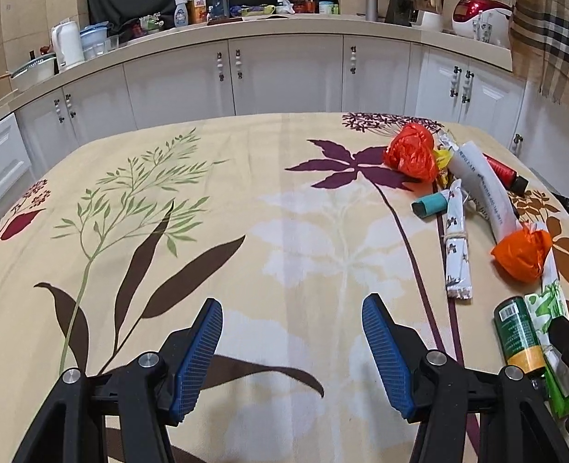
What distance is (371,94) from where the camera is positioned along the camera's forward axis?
3.413ft

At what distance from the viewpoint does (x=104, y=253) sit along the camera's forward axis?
0.20 metres

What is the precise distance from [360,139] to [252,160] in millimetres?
140

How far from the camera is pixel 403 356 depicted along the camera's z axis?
76 millimetres

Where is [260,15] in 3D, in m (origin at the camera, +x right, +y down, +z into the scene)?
(-0.138, -1.152, 1.191)

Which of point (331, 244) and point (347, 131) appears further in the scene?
point (347, 131)

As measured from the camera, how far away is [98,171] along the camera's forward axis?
0.32 m

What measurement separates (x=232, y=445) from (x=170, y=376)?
0.215ft

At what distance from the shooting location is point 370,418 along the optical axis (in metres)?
0.11

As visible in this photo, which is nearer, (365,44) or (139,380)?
(139,380)

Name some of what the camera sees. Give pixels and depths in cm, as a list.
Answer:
- floral tablecloth [196, 246]: 20.4 cm

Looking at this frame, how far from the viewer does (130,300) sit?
0.17 metres

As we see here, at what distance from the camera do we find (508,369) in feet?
0.20

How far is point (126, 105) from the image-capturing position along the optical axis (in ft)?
3.12

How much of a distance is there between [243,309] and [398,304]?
0.308 ft

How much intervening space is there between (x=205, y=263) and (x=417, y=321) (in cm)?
14.3

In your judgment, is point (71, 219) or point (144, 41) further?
point (144, 41)

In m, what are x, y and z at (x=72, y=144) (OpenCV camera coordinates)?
(-0.982, -0.400, 0.995)
